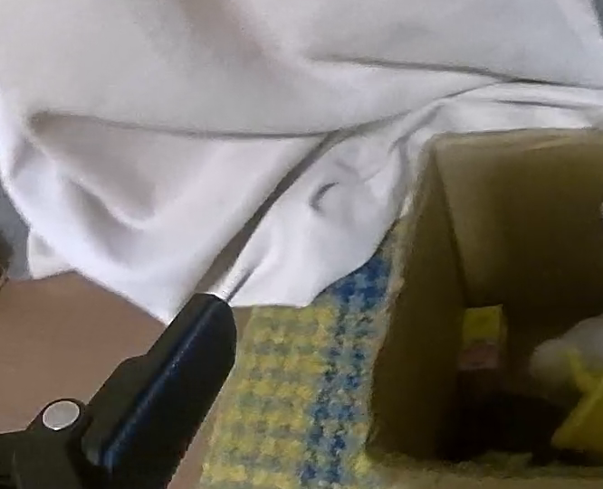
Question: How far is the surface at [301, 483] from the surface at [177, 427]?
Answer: 23.2 cm

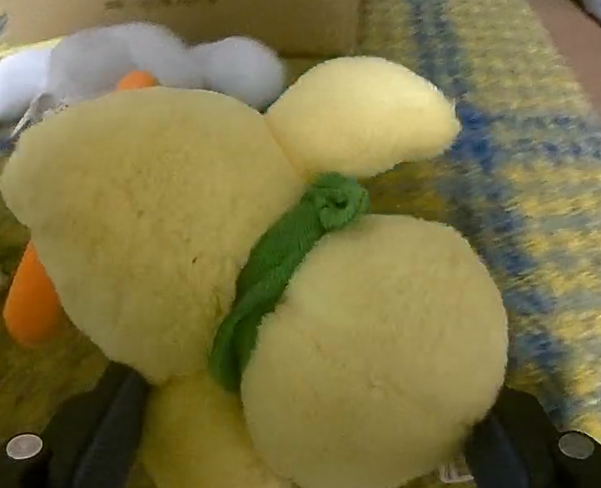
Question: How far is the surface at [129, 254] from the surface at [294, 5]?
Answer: 21.1 cm

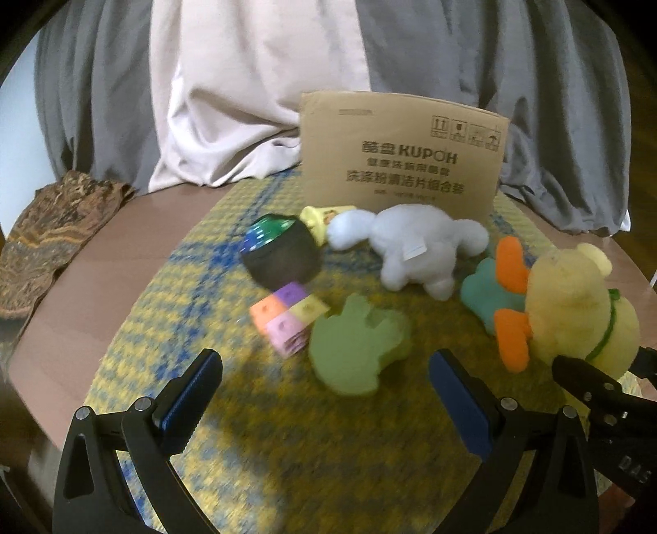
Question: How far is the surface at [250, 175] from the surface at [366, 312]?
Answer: 40.3 cm

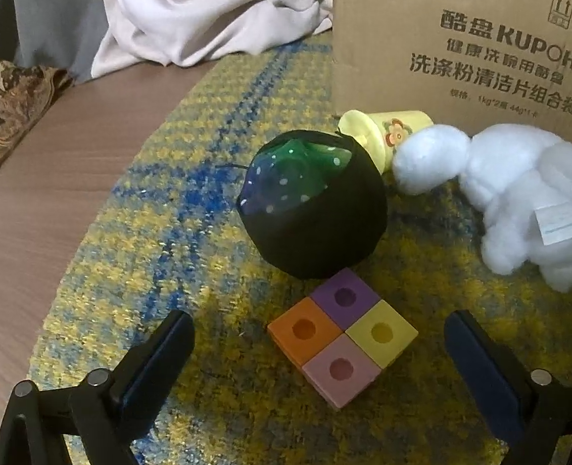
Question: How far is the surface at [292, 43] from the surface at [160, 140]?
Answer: 24.0 cm

